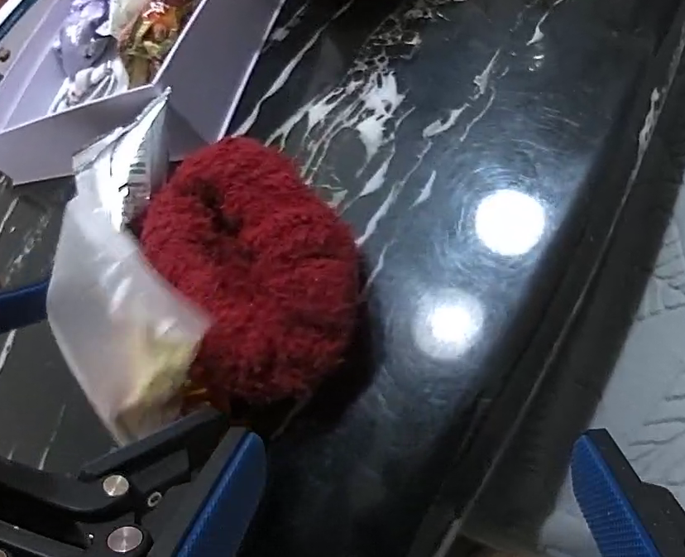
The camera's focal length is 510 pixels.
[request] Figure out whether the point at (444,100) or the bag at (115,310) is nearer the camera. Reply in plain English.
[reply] The bag at (115,310), it seems.
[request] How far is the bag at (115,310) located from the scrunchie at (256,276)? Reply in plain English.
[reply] 0.053 m or so.
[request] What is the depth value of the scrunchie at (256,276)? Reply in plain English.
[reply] 0.167 m.
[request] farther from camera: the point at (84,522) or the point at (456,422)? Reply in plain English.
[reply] The point at (456,422), by depth.
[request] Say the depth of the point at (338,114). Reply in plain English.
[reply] Somewhere near 0.241 m.
